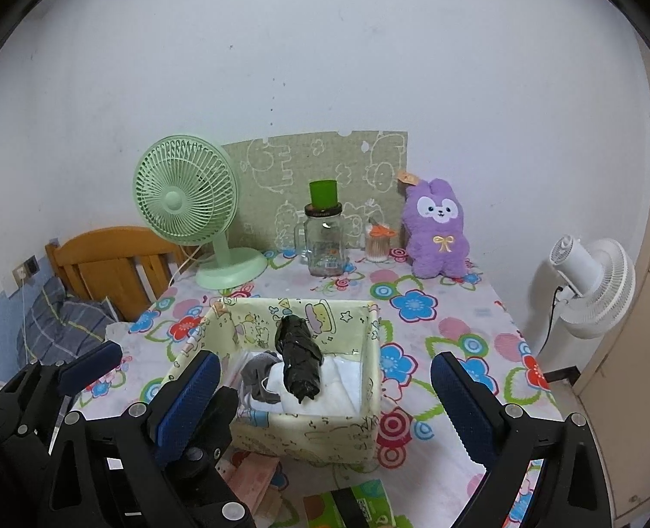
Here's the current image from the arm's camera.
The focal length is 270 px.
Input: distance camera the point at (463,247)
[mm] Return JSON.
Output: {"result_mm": 486}
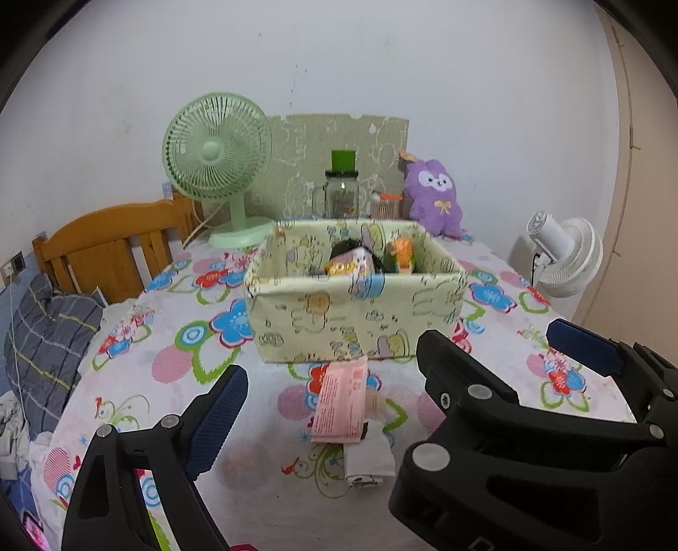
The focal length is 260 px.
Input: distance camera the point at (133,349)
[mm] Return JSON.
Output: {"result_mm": 251}
